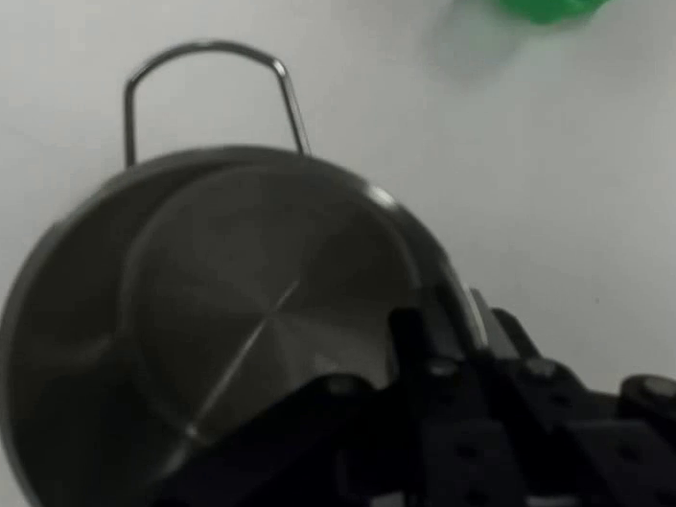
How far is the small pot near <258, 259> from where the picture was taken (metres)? approximately 0.19 m
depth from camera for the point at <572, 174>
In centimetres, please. approximately 26 cm
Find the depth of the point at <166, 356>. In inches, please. approximately 8 in
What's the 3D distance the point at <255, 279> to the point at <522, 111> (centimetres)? approximately 12 cm
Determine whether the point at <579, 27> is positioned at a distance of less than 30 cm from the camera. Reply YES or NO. YES
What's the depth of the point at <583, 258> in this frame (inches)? approximately 10 in
